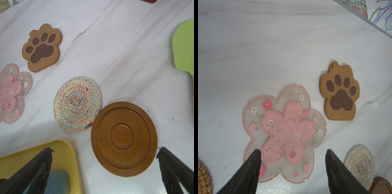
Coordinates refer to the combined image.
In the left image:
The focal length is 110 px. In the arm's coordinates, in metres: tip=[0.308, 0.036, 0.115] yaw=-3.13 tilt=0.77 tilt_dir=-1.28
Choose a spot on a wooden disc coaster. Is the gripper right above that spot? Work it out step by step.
Wooden disc coaster: at (123, 138)
Where the gripper would land: (117, 138)
Offset right in the image ≈ 0.012 m
Offset up in the image ≈ 0.000 m
Image right, in the arm's axes = (cos(yaw), sin(yaw)) = (cos(-3.13), sin(-3.13)) = (-1.000, -0.012)
Image up, in the arm's axes = (-sin(yaw), cos(yaw)) = (0.012, -1.000)
Move = offset right * image right + offset up * image up = 0.012 * (-1.000, -0.012) + 0.000 * (0.012, -1.000) = (-0.012, 0.000) m
Target = tip + move = (0.308, 0.036) + (-0.012, 0.000) = (0.296, 0.036) m
Length of the move = sqrt((-0.012)^2 + 0.000^2) = 0.012 m
Lined up (within 0.02 m)? 0.012 < 0.02, so yes
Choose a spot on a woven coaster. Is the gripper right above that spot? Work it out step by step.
Woven coaster: at (77, 104)
Where the gripper would land: (117, 138)
Offset right in the image ≈ -0.078 m
Offset up in the image ≈ 0.058 m
Image right, in the arm's axes = (cos(yaw), sin(yaw)) = (cos(-3.13), sin(-3.13)) = (-1.000, -0.012)
Image up, in the arm's axes = (-sin(yaw), cos(yaw)) = (0.012, -1.000)
Move = offset right * image right + offset up * image up = -0.078 * (-1.000, -0.012) + 0.058 * (0.012, -1.000) = (0.079, -0.057) m
Target = tip + move = (0.308, 0.036) + (0.079, -0.057) = (0.387, -0.021) m
Length of the move = sqrt(0.079^2 + (-0.057)^2) = 0.097 m
Lined up (within 0.02 m)? 0.097 >= 0.02, so no
